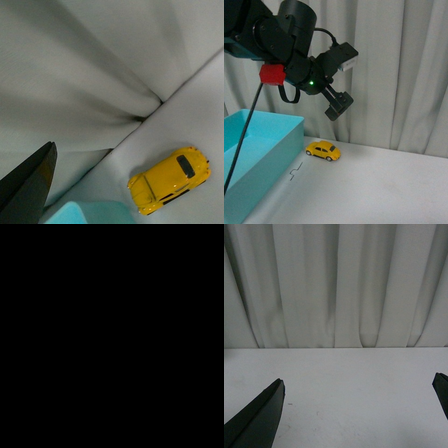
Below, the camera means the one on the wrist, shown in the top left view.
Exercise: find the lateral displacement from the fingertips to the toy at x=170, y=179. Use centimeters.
4.7 centimeters to the right to line up with the toy at x=170, y=179.
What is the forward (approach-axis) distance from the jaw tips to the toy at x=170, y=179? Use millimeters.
The toy at x=170, y=179 is 83 millimeters ahead.
